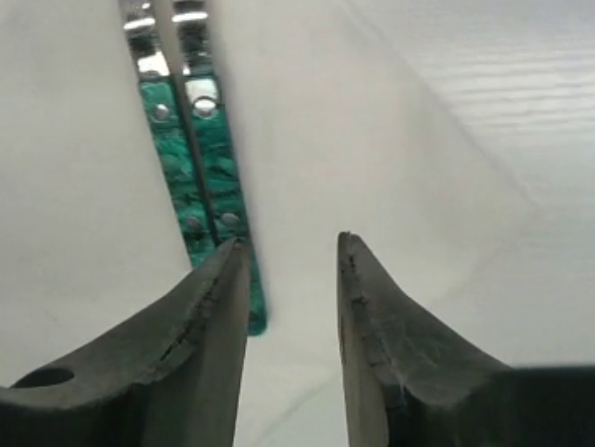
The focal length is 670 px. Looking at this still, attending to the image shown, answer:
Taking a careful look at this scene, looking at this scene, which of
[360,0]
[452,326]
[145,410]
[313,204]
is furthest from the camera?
[452,326]

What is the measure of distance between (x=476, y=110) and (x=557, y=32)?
0.039 metres

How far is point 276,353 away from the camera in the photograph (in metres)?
0.298

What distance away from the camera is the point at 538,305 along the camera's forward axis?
11.13 inches

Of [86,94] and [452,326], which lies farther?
[452,326]

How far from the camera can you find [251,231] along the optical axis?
0.269 m

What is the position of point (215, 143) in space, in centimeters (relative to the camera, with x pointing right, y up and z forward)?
(-3.0, 2.9, 24.1)

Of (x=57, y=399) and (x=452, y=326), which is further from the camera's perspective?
(x=452, y=326)

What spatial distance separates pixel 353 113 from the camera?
0.805 ft

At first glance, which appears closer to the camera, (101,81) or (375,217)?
(101,81)

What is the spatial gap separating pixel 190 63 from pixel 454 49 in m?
0.094

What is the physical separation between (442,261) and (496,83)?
0.251ft

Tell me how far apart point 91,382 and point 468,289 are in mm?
227

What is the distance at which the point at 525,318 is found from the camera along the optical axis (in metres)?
0.286

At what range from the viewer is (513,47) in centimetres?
23.2

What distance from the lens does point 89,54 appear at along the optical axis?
0.237 metres

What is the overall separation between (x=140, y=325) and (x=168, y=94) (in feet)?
0.494

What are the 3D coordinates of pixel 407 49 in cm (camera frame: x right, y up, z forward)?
(4.0, 6.3, 23.4)

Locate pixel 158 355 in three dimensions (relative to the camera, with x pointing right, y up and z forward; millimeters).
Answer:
(-17, -16, 84)

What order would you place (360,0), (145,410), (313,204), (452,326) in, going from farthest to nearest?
(452,326)
(313,204)
(360,0)
(145,410)

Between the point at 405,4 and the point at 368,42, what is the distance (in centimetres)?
1.9

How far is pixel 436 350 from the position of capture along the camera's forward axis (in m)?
0.085

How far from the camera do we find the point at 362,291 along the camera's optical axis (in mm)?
109
